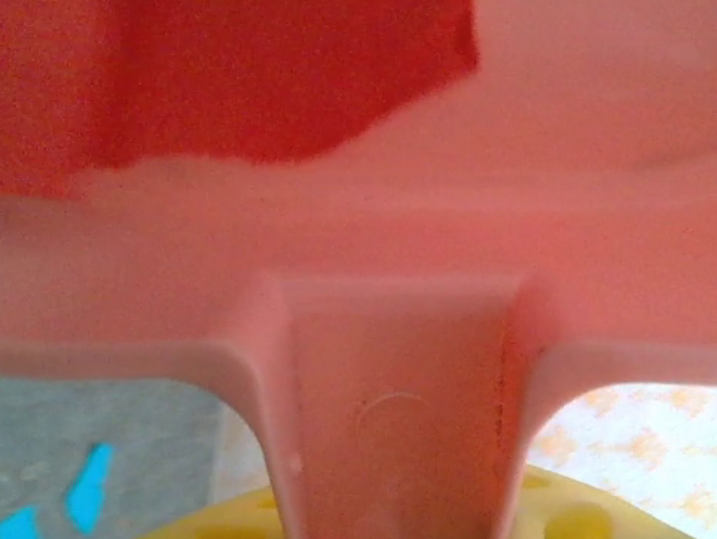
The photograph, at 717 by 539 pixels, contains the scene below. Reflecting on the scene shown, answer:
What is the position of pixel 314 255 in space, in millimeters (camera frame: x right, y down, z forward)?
(-5, -2, 64)

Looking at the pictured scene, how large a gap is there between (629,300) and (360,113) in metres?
0.038

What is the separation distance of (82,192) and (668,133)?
7.4 centimetres

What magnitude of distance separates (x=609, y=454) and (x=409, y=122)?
821 millimetres

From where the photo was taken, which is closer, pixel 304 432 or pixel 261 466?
pixel 304 432

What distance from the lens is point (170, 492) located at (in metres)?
0.682

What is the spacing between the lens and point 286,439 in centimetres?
6.1

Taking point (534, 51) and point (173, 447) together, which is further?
point (173, 447)

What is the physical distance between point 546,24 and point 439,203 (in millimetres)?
25

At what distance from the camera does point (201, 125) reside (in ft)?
0.242

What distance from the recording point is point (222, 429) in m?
0.820

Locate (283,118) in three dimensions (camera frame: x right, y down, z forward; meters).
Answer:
(-0.009, -0.019, 0.073)

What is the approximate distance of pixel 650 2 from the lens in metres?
0.067

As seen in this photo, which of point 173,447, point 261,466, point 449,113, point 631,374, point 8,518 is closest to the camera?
point 631,374

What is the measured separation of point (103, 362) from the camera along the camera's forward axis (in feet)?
0.175

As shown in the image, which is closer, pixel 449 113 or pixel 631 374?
pixel 631 374

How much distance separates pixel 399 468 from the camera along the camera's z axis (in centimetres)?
6.7

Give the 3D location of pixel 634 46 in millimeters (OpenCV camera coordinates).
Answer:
(33, -27, 68)

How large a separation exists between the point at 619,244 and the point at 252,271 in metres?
0.041

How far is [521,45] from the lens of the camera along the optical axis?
7.0 cm

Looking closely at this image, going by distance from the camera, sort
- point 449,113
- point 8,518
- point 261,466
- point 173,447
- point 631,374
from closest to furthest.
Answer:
point 631,374, point 449,113, point 8,518, point 173,447, point 261,466

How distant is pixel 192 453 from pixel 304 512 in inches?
28.54

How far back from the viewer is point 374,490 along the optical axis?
0.225ft
